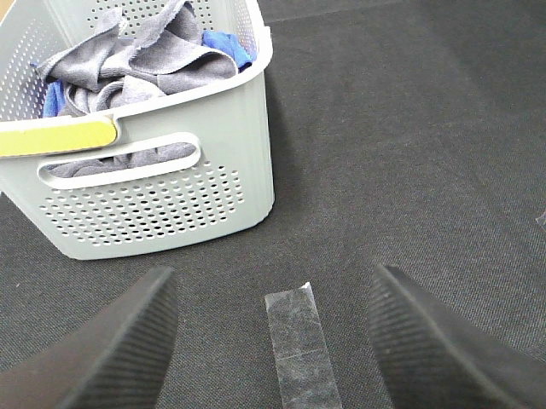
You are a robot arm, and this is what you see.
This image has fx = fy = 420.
Relative to the gripper, the basket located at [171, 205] is on the left.
The TCP reaches the tape strip after a tool-frame translation of 2.7 centimeters right, 18.0 centimeters down and 18.3 centimeters forward.
The forward distance from the fingertips along the approach axis to the basket is 24.5 centimeters.
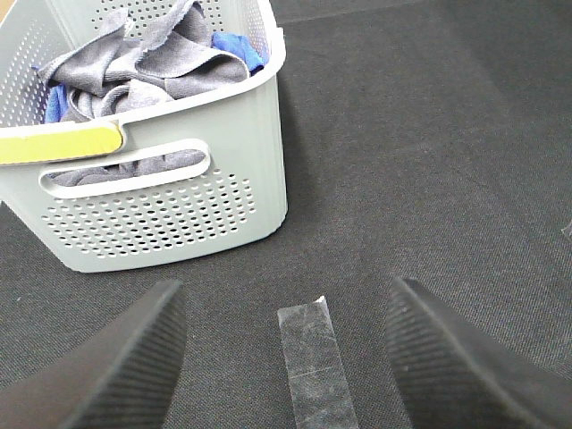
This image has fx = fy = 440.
Relative to the gripper, the grey-lavender towel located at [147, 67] is on the left.
The TCP reaches the yellow label after a tool-frame translation of 14.4 centimeters left, 0.1 centimeters up and 18.2 centimeters forward.
The forward distance from the fingertips along the approach axis to the grey-lavender towel is 37.7 centimeters.
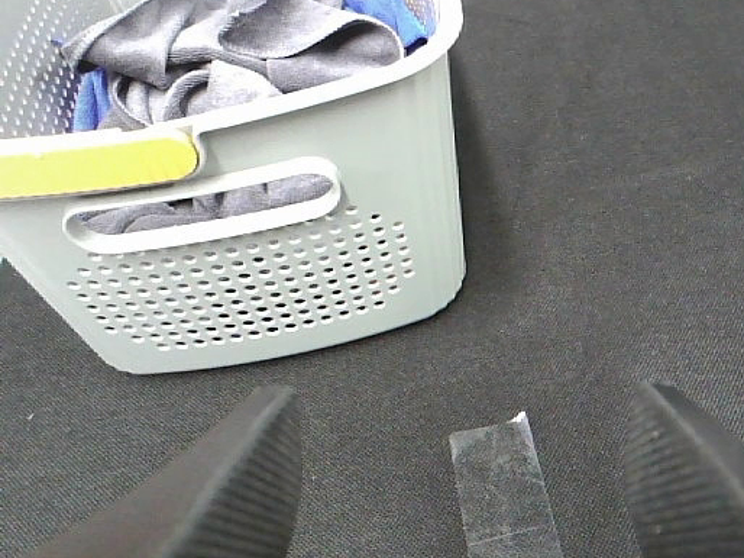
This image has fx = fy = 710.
Relative to the gripper, the grey-lavender terry towel located at [262, 41] is on the left.
The forward distance from the fingertips along the approach axis to the grey-lavender terry towel located at [262, 41] is 38.0 centimeters.
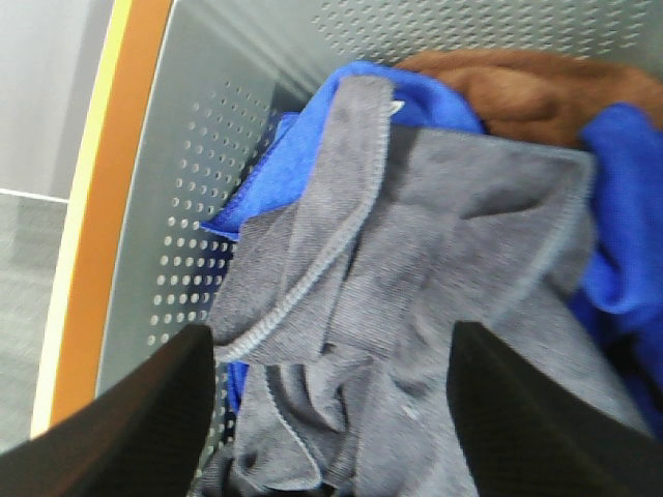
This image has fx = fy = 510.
Relative to the gripper, the grey-lavender towel located at [414, 290] is on the right.
The forward distance from the fingertips along the approach axis to the grey perforated basket located at [198, 206] is 16.5 centimeters.
